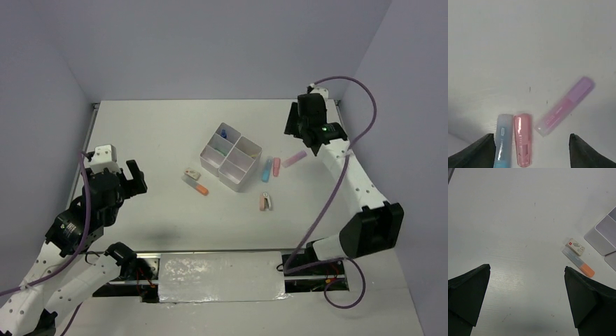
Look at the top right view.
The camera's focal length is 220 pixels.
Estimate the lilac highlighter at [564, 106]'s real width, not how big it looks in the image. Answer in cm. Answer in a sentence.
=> The true width of the lilac highlighter at [564, 106] is 2.6 cm.
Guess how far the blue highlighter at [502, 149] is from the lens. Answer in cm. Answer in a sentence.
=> The blue highlighter at [502, 149] sits 35.1 cm from the camera.
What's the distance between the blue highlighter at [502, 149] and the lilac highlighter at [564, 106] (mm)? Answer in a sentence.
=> The actual distance between the blue highlighter at [502, 149] and the lilac highlighter at [564, 106] is close to 121 mm.
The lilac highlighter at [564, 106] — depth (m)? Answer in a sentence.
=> The lilac highlighter at [564, 106] sits 0.359 m from the camera.
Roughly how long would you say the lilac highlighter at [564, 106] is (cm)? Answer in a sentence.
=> Measured end to end, the lilac highlighter at [564, 106] is approximately 12.1 cm.
